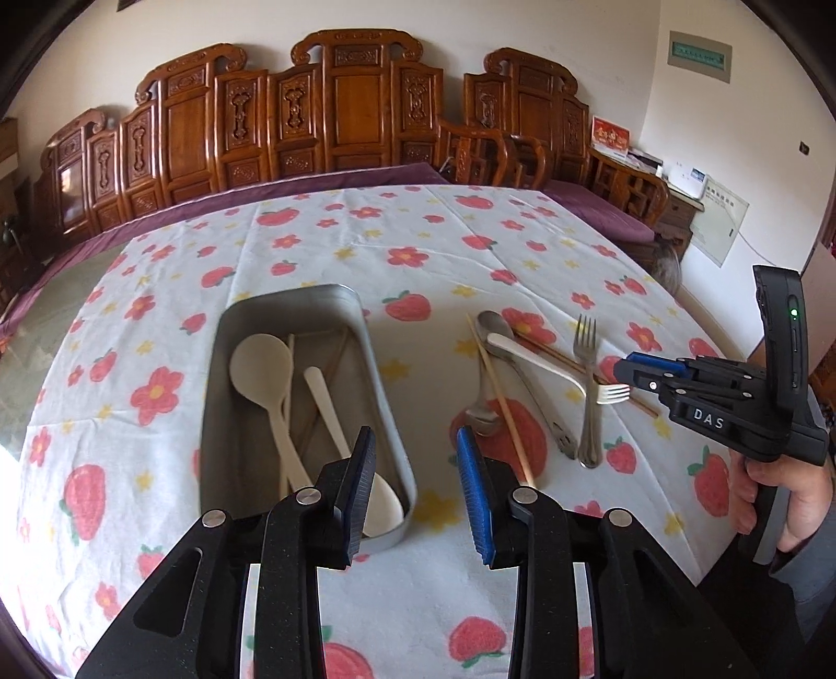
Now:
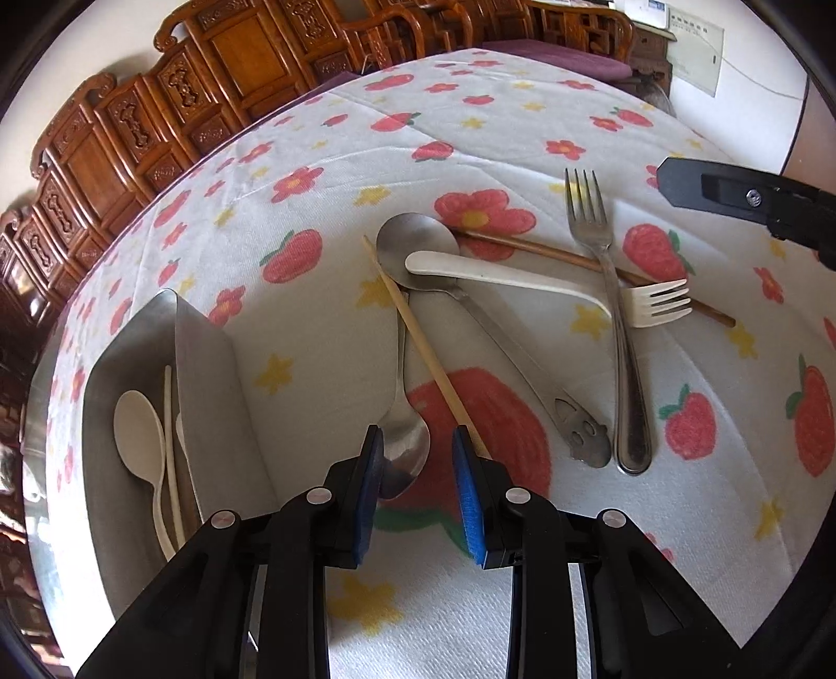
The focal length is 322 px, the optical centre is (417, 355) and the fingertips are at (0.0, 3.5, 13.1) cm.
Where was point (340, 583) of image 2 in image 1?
[422, 494]
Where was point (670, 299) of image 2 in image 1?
[617, 393]
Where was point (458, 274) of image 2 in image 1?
[515, 352]
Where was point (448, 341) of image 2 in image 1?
[505, 383]
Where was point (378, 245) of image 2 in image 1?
[477, 322]
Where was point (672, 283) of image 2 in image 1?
[620, 385]
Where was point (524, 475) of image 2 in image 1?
[533, 453]
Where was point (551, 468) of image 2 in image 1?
[547, 453]
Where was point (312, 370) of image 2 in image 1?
[425, 375]
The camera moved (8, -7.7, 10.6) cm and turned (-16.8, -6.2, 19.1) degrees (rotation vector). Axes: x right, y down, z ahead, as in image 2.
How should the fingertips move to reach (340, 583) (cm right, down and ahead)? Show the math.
Match in image 1: (422, 494)
Lens distortion: too large to triangulate
Depth by eye ≈ 11.2 cm
Right of the camera ≈ -3.3 cm
Down from the camera ≈ 10.0 cm
Offset = (right, down, depth) − fingertips = (-3.3, 10.0, 11.2) − (0.0, 3.5, 13.1) = (-3.3, 6.5, -1.9) cm
Would the fingertips close on that exact spot? no
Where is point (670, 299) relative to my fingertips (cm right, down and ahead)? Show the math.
Match in image 1: (617, 393)
Lens distortion: noticeable, but triangulation still works here
Without the rotation = (617, 393) rotated by (16.8, 6.2, -19.1) degrees = (663, 216)
Parallax in y = 216 − 299 = -83 px
Pixels from centre = 216 − 355 = -139 px
Depth = (focal length × move down − pixels from centre × move ahead) / parallax = (322 × (-7.7) − (-139) × 10.6) / (-83) = (-2479.4 − (-1473.4)) / (-83) = -1006 / (-83) = 12.1 cm
Right of the camera ≈ 12.5 cm
Down from the camera ≈ -2.8 cm
Offset = (right, down, depth) − fingertips = (12.5, -2.8, 12.1) − (0.0, 3.5, 13.1) = (12.5, -6.3, -1.0) cm
Would the fingertips close on that exact spot? no
